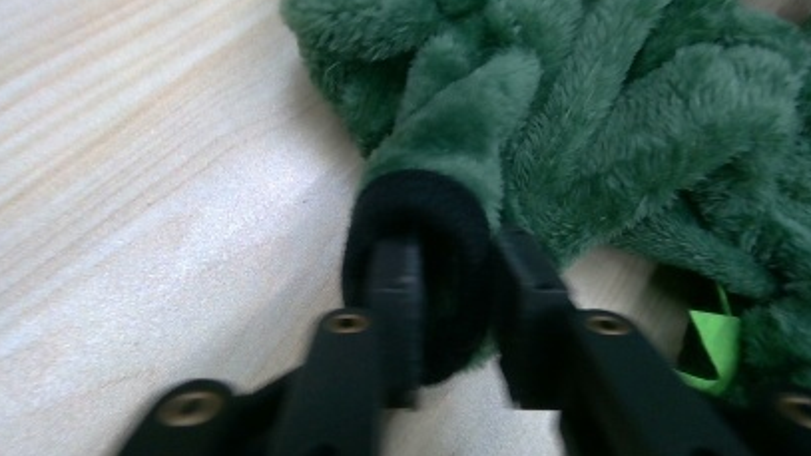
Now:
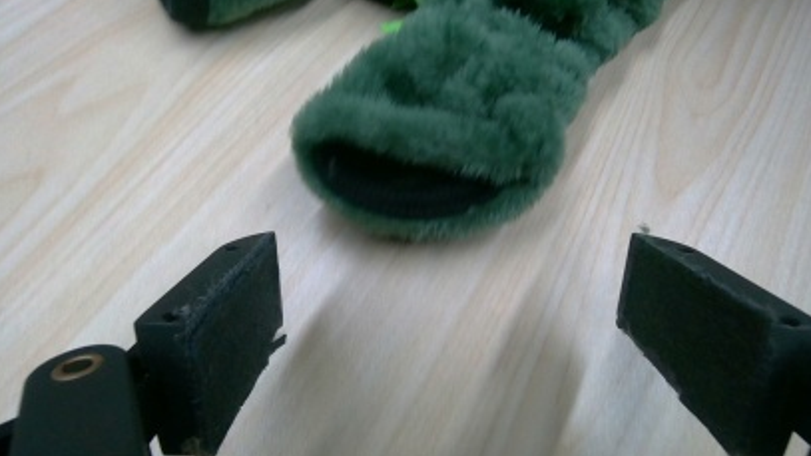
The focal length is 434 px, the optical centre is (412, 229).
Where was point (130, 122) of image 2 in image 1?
[271, 296]
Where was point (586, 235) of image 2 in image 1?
out of view
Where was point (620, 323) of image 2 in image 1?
on the gripper
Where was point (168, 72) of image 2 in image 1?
[317, 220]
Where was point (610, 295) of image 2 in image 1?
out of view
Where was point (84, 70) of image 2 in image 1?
[206, 200]
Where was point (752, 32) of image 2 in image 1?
out of view
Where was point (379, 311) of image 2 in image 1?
out of view
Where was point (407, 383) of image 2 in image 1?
out of view
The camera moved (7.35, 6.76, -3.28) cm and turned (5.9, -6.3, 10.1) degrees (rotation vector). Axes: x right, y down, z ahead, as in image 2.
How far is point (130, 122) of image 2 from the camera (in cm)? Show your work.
In image 1: (271, 296)
Lens distortion: small
With the camera's turn undone = (271, 296) rotated by (-5.9, 6.3, -10.1) degrees = (337, 360)
Disparity in y = 360 - 122 = 238 px
Pixels from centre = 360 - 229 = 131 px
Depth = (focal length * move down - pixels from centre * move ahead) / disparity = (434 * 6.76 - 131 * (-3.28)) / 238 = (2933.84 - (-429.68)) / 238 = 3363.52 / 238 = 14.1 cm
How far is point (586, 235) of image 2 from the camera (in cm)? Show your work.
In image 1: out of view, so can't triangulate
Depth by eye: about 12.9 cm
